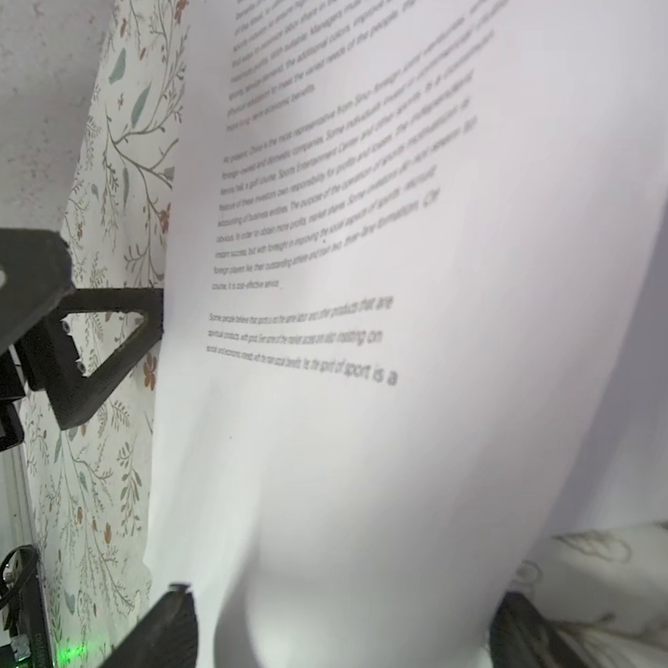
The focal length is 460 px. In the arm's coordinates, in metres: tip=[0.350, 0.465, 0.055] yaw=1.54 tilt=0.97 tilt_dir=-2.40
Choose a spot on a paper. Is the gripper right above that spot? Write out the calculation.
Paper: at (436, 121)
Going straight down, the gripper lands at: (422, 587)
Gap right in the picture ≈ 0.022 m
Gap up in the picture ≈ 0.101 m
Picture right, in the arm's axes = (cos(yaw), sin(yaw)) = (cos(1.54), sin(1.54)) = (0.031, 1.000)
Picture up, in the arm's axes = (-sin(yaw), cos(yaw)) = (-1.000, 0.031)
Move = gap right × picture right + gap up × picture up = 0.022 × (0.031, 1.000) + 0.101 × (-1.000, 0.031) = (-0.100, 0.025) m
New position = tip + move = (0.350, 0.465) + (-0.100, 0.025) = (0.250, 0.490) m
Length of the move = √((-0.100)² + 0.025²) = 0.103 m
Lined up (within 0.02 m)? 0.103 ≥ 0.02, so no
